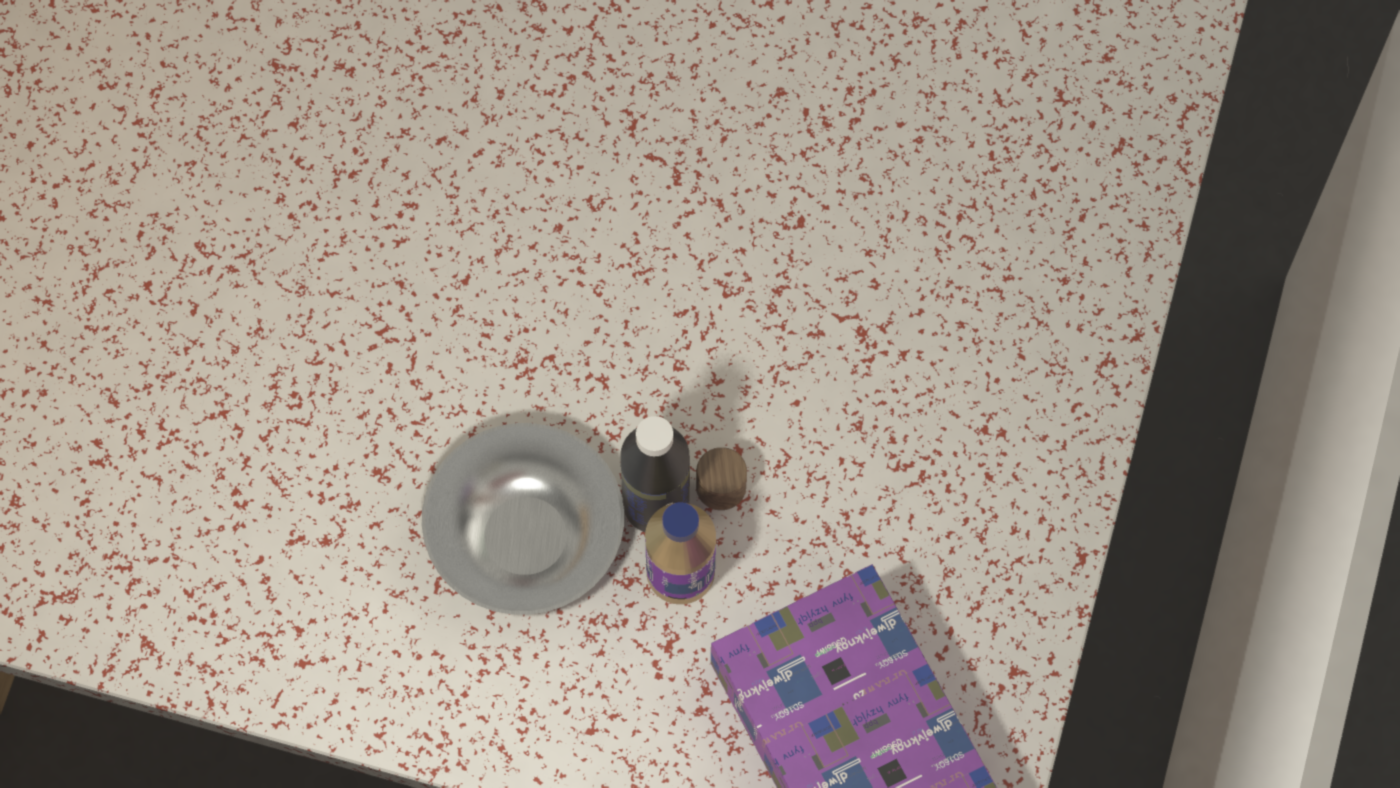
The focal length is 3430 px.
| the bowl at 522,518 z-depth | 294 centimeters |
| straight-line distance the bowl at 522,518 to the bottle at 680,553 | 19 centimeters |
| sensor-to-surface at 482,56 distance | 310 centimeters |
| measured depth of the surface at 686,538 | 280 centimeters |
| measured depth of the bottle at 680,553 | 282 centimeters |
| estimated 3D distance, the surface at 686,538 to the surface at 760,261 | 34 centimeters |
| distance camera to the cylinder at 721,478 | 292 centimeters |
